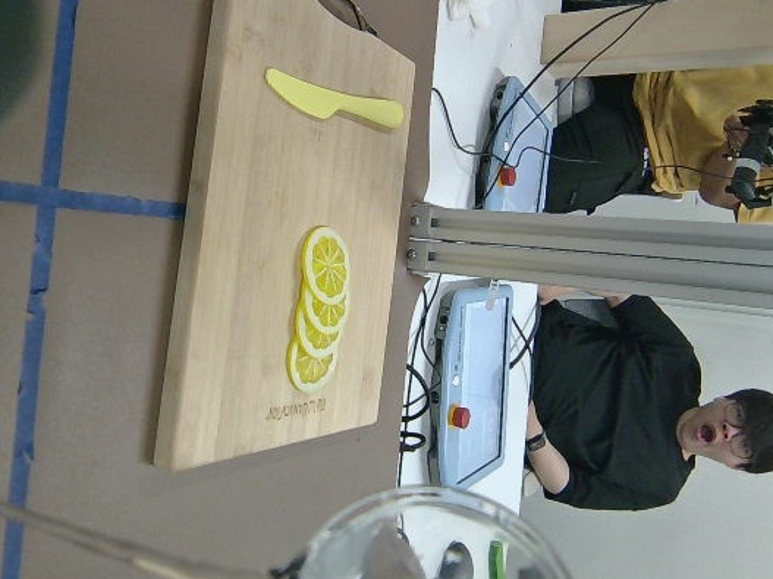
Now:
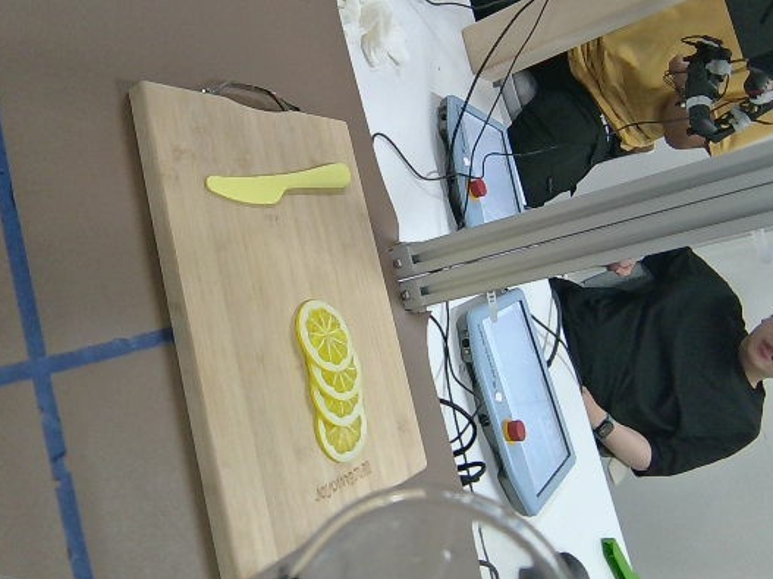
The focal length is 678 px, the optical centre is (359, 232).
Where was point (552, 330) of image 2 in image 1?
[524, 336]
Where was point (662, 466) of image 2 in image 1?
[572, 497]
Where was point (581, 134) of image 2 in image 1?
[620, 159]
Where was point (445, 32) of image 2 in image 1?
[529, 12]
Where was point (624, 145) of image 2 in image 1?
[654, 185]
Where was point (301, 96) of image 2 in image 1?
[381, 22]
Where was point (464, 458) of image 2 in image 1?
[405, 425]
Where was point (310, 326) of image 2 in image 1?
[316, 251]
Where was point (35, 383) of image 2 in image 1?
[39, 211]
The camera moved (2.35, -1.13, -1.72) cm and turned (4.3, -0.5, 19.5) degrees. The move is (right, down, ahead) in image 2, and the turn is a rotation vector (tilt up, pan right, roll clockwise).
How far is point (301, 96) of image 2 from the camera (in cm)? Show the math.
Match in image 1: (381, 22)
Lens distortion: small
With the camera's turn undone = (381, 22) rotated by (-4.3, 0.5, -19.5) degrees = (325, 79)
Shift in x = 325 - 301 = 24 px
Pixels from centre = 325 - 359 = -34 px
Depth = (focal length * move right - pixels from centre * move ahead) / shift = (678 * 2.35 - (-34) * (-1.72)) / 24 = (1593.3 - 58.48) / 24 = 1534.82 / 24 = 64.0 cm
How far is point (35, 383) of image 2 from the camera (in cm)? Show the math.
Match in image 1: (39, 211)
Lens distortion: small
With the camera's turn undone = (39, 211) rotated by (-4.3, 0.5, -19.5) degrees = (64, 368)
Shift in x = 64 - 35 = 29 px
Pixels from centre = 64 - 359 = -295 px
Depth = (focal length * move right - pixels from centre * move ahead) / shift = (678 * 2.35 - (-295) * (-1.72)) / 29 = (1593.3 - 507.4) / 29 = 1085.9 / 29 = 37.4 cm
